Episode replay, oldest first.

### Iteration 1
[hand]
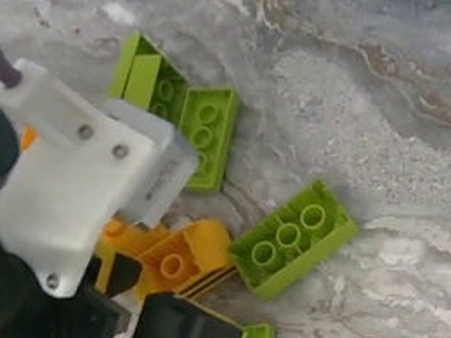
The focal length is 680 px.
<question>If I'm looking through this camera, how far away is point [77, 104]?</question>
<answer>259 millimeters</answer>

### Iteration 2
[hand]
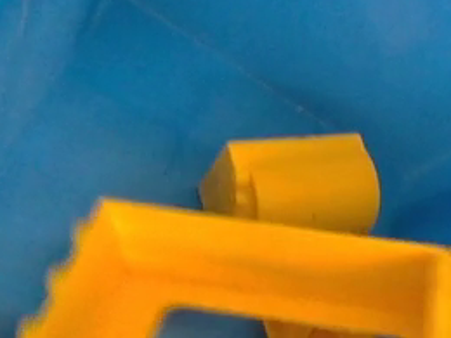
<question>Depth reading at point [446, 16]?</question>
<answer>187 millimeters</answer>
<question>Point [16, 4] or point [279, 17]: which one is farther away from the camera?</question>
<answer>point [279, 17]</answer>
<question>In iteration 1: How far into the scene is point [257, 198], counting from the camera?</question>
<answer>396 millimeters</answer>
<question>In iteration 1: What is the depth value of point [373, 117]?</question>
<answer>382 millimeters</answer>
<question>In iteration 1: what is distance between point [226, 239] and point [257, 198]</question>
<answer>34 millimeters</answer>
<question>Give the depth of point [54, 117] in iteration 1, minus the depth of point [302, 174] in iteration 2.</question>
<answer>55 millimeters</answer>
